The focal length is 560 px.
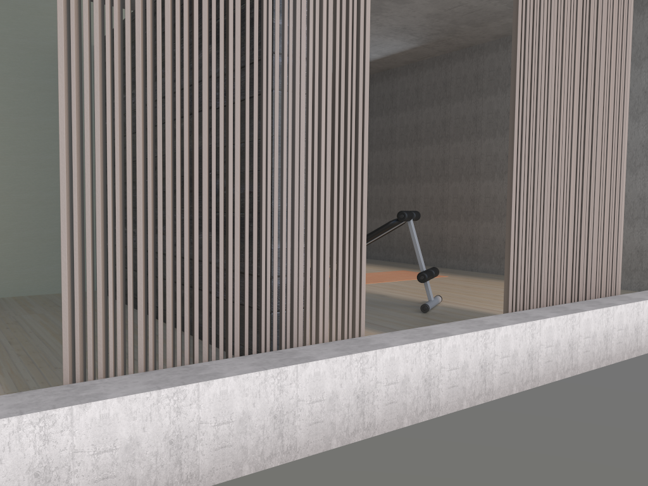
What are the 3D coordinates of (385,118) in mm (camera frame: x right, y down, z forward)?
(898, -1810, 8168)

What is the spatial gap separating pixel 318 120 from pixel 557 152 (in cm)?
153

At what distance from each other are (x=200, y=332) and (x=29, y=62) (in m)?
2.97

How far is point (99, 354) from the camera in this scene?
162 centimetres

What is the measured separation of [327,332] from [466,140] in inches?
214

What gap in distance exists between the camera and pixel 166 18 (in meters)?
1.68

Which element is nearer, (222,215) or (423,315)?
(222,215)

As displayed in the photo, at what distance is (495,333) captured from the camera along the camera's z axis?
2.37 metres

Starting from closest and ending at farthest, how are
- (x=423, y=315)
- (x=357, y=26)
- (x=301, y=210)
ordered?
(x=301, y=210), (x=357, y=26), (x=423, y=315)

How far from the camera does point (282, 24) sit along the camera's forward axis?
1964mm

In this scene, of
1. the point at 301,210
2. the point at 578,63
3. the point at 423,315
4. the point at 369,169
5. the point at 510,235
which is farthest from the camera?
the point at 369,169

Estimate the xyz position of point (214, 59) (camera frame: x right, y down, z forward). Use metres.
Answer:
(-0.35, -0.58, 1.78)

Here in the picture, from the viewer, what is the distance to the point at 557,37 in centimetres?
288

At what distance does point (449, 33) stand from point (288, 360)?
5571mm

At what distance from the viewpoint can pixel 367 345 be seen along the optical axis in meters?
2.04

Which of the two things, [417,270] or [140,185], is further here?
[417,270]

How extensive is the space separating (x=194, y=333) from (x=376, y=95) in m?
7.08

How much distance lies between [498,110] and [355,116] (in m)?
4.94

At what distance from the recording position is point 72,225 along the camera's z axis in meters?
1.59

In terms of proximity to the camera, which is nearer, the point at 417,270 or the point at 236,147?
the point at 236,147

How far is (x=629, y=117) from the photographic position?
5395 mm

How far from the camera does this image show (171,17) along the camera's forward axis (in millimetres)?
1710

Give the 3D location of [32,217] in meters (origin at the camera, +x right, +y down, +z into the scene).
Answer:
(-2.43, -0.21, 4.67)
